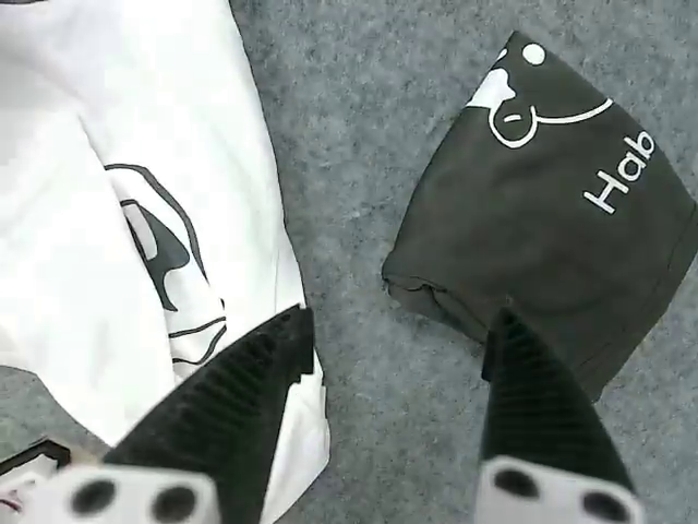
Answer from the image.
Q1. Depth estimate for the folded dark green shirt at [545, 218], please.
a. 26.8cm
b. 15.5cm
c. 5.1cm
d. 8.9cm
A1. a

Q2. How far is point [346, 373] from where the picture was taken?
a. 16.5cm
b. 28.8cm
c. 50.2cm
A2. b

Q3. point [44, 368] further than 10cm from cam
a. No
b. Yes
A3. b

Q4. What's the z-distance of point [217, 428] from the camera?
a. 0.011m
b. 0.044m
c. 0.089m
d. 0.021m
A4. c

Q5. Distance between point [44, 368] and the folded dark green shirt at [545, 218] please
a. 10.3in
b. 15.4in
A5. a

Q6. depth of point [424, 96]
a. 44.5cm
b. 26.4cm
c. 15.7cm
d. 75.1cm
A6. b

